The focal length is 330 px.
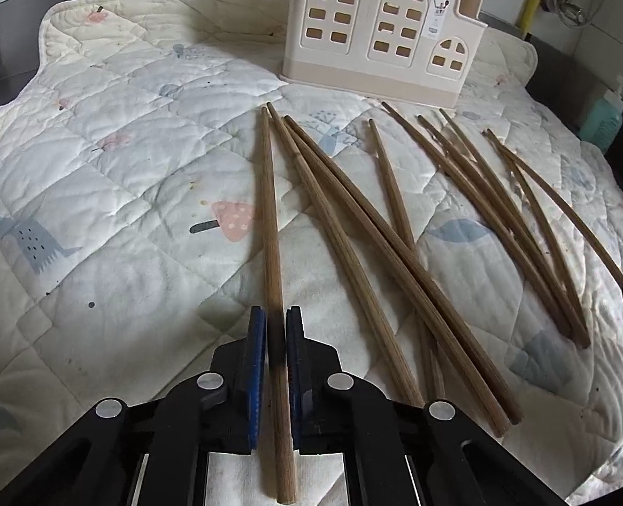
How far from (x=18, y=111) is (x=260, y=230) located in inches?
10.79

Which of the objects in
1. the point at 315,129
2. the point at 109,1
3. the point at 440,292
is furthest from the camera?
the point at 109,1

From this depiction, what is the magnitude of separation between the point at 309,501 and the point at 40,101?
36.7 cm

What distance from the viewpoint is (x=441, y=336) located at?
5.32 inches

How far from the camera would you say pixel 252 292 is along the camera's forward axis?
14.2 cm

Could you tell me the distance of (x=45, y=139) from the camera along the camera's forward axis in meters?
0.180

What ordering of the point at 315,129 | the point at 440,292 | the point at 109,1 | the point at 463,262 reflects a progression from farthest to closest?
1. the point at 109,1
2. the point at 315,129
3. the point at 463,262
4. the point at 440,292

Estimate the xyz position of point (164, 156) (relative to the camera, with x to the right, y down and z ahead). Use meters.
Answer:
(-0.091, -0.060, 0.185)

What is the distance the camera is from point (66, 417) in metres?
0.090

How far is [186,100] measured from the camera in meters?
0.231

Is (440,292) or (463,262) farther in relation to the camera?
(463,262)

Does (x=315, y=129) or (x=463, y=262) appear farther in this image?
(x=315, y=129)

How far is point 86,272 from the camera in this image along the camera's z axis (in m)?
0.128

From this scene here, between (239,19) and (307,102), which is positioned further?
(239,19)

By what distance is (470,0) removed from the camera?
0.240 meters

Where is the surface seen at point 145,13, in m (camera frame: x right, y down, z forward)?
(-0.193, -0.287, 0.280)

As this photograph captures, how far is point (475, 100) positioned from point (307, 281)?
1.166 ft

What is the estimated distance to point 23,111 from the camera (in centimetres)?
19.5

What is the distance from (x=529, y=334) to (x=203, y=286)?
175mm

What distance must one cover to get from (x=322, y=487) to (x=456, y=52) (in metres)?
0.347

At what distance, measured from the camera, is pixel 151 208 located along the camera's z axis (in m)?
0.158

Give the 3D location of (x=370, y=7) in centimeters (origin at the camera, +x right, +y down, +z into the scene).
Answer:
(5.7, -20.5, 22.0)

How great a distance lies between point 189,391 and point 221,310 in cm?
6.3
